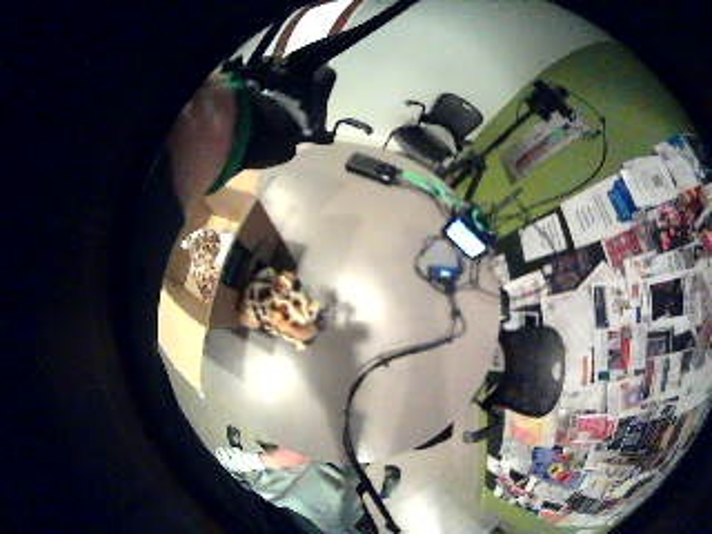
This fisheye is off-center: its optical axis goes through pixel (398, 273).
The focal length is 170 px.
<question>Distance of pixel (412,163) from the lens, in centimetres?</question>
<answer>53.1 cm</answer>
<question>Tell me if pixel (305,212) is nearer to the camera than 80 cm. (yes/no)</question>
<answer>Yes</answer>
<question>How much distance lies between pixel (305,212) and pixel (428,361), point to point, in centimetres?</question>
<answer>47.9 cm</answer>
